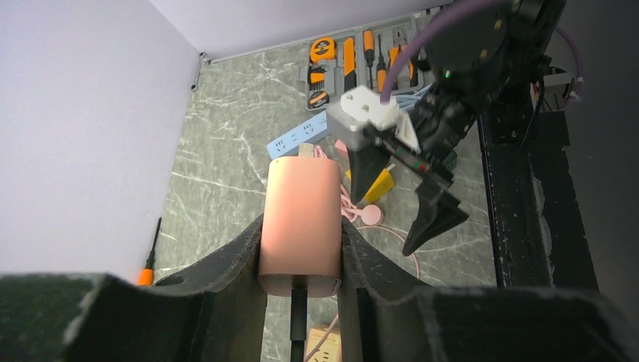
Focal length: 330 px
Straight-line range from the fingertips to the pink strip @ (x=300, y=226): 4 cm.
